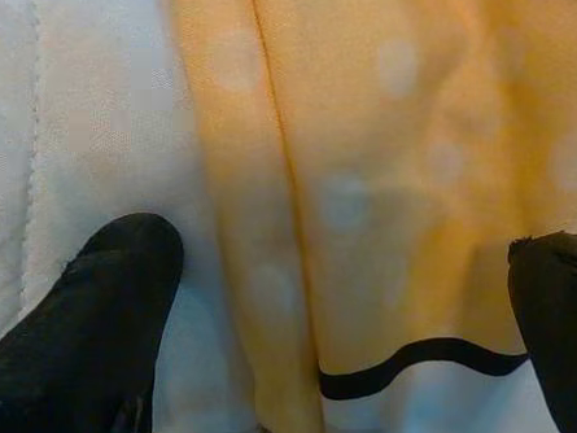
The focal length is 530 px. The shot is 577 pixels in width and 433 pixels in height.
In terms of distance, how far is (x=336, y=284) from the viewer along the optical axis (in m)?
0.102

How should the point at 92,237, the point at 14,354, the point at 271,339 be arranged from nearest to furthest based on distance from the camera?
1. the point at 14,354
2. the point at 92,237
3. the point at 271,339

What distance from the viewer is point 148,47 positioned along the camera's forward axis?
93mm

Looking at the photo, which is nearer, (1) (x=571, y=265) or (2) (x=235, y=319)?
(1) (x=571, y=265)

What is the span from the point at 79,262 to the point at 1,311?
0.097 feet

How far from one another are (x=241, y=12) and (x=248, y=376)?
7.4cm

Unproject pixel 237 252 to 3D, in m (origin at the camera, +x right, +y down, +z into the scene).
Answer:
(-0.010, 0.007, 0.101)

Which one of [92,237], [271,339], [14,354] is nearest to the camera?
[14,354]

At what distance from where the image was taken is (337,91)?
0.090m

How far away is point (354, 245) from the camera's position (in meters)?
0.099

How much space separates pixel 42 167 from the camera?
0.095 metres

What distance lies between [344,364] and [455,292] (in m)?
0.028

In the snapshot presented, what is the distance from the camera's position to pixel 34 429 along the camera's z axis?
0.190 ft

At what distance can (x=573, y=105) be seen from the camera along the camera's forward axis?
0.311ft

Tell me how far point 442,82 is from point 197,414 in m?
0.084

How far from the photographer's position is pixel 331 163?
9.3 centimetres

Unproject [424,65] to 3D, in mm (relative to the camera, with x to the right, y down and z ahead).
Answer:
(24, -27, 93)

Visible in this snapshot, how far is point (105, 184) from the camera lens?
97 millimetres

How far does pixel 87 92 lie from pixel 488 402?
0.110 metres

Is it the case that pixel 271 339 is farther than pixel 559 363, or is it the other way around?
pixel 271 339

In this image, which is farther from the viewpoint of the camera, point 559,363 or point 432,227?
point 432,227

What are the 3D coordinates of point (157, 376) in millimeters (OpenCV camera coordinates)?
(-27, 33, 109)
